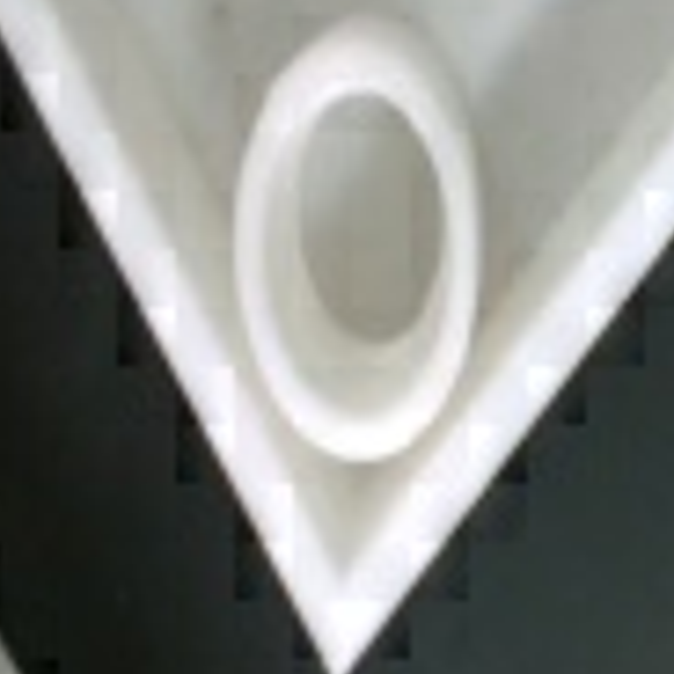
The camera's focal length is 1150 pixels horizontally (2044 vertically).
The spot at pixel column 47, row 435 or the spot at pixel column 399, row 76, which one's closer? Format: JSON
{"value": "spot at pixel column 399, row 76"}
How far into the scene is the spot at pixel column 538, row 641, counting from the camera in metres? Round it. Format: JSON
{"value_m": 0.19}
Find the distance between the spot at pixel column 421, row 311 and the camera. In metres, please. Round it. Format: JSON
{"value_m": 0.18}
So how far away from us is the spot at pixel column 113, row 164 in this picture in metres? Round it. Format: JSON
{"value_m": 0.17}
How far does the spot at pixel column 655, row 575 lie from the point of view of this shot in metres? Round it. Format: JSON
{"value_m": 0.19}
